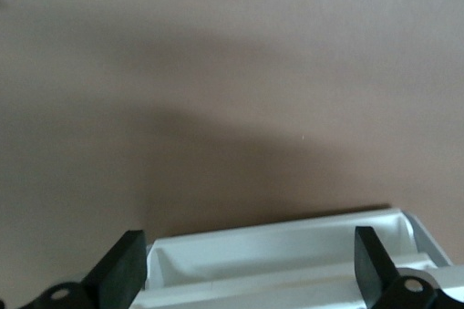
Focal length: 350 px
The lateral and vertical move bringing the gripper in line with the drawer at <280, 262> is 1.7cm to the right and 11.1cm down.
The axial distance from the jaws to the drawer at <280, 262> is 17.4cm.
